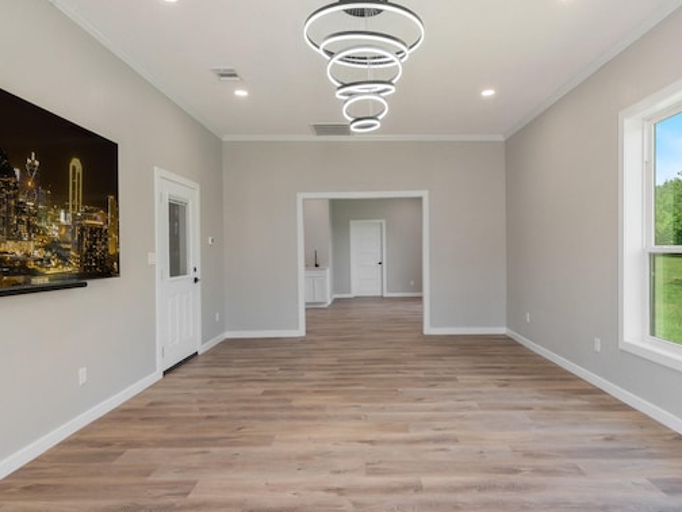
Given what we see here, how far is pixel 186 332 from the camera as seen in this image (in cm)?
472

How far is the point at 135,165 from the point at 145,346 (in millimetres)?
1629

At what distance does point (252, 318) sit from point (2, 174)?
397 cm

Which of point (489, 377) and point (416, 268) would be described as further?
point (416, 268)

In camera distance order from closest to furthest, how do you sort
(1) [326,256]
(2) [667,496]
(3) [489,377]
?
(2) [667,496]
(3) [489,377]
(1) [326,256]

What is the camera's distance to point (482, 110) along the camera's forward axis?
4.68 meters

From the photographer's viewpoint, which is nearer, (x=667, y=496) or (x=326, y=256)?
(x=667, y=496)

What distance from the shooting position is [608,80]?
3.29m

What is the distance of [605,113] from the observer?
10.9 feet

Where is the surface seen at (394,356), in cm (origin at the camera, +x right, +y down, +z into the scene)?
(64, 119, 473)

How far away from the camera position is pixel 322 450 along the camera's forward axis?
100 inches

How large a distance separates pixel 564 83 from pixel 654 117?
116 centimetres

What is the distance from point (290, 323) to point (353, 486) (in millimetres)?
3896

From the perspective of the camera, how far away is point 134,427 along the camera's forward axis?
298cm

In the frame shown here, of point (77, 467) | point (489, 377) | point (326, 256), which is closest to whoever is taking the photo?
point (77, 467)

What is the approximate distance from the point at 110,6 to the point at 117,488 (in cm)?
298

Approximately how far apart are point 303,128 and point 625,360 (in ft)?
14.3

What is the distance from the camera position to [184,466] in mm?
2413

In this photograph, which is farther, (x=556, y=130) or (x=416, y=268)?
(x=416, y=268)

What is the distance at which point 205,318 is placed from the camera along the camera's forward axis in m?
5.21

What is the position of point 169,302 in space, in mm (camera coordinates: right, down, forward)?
(-1779, 487, 4321)

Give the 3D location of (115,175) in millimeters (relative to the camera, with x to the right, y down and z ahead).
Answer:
(-1774, -638, 3286)

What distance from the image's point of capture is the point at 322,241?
9698 millimetres
